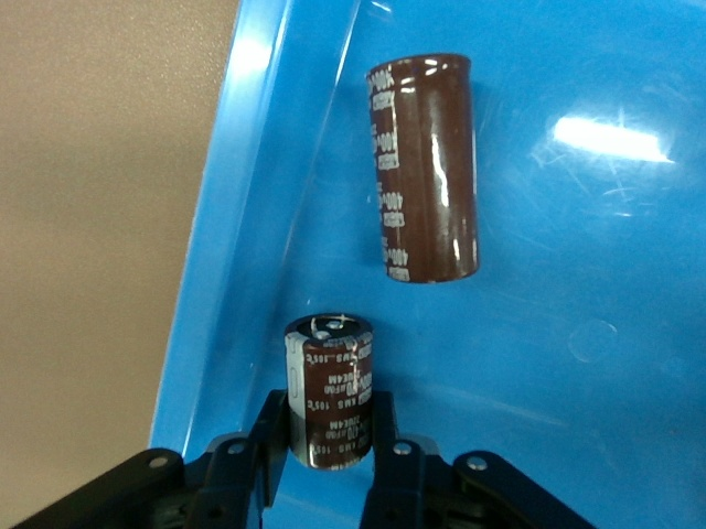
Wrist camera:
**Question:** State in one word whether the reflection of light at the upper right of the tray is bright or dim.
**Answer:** Bright

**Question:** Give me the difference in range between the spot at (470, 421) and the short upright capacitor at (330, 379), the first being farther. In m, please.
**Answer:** ~0.028 metres

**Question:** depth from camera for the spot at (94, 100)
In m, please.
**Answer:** ~0.154 metres

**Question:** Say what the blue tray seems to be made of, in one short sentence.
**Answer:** The blue tray seems to be made of smooth, glossy plastic.

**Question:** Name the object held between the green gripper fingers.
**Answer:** The gripper fingers are black, not green; they're at a brown capacitor.

